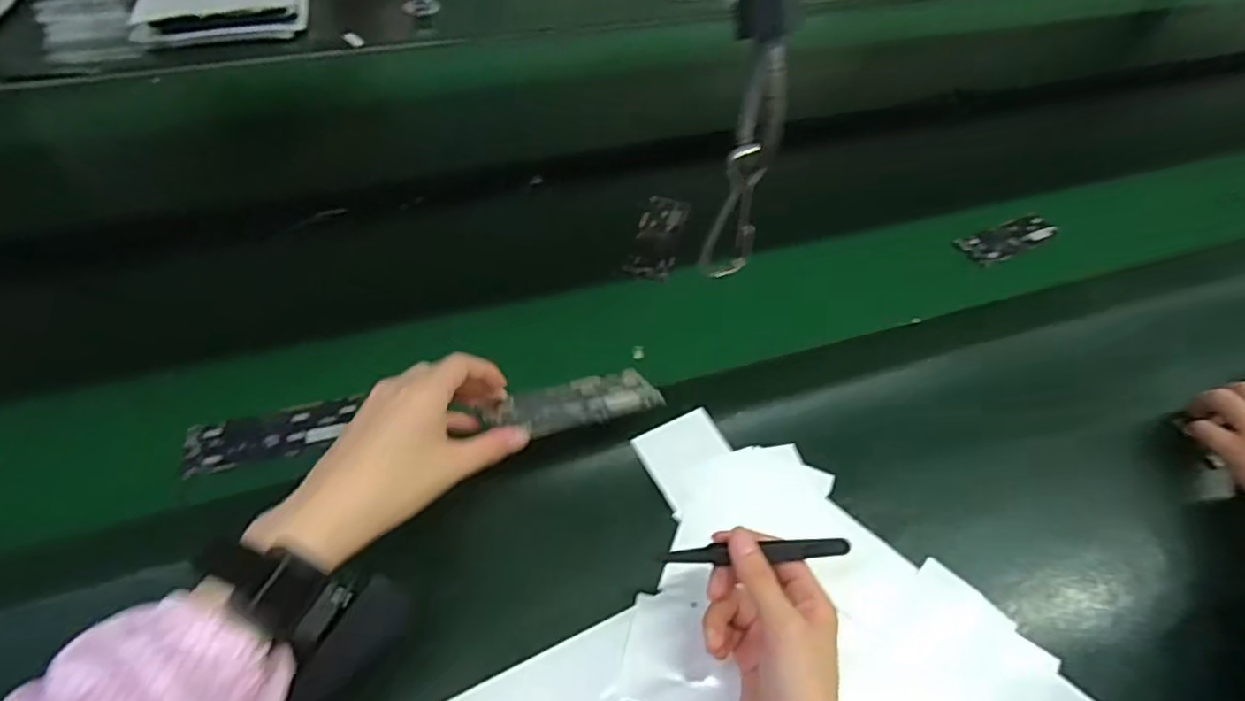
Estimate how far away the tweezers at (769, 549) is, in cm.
37.6
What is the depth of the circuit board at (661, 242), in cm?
65.5
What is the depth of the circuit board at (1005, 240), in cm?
67.3
